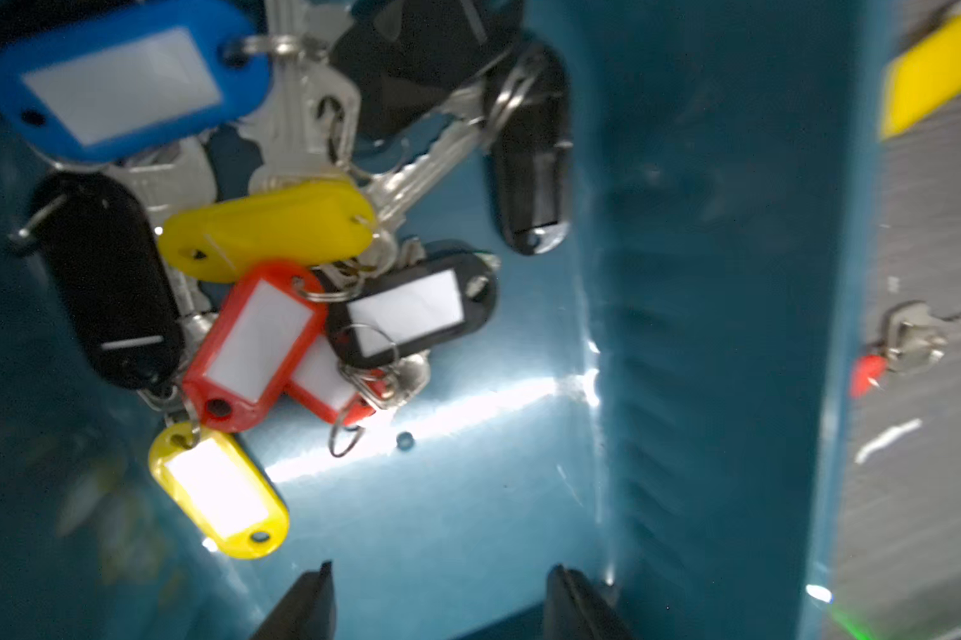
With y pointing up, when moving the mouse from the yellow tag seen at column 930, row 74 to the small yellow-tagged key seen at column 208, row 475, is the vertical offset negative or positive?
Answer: Negative.
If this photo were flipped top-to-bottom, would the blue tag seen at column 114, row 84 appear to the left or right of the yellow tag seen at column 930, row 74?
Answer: Left.
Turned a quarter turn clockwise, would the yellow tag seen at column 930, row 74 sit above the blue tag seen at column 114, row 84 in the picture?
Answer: No.
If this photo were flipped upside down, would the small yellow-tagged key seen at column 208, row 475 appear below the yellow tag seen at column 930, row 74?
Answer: No.
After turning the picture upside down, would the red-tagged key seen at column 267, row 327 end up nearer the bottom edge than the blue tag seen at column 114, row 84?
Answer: No.
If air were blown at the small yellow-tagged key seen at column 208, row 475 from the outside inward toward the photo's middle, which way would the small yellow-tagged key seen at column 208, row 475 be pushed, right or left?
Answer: Right.
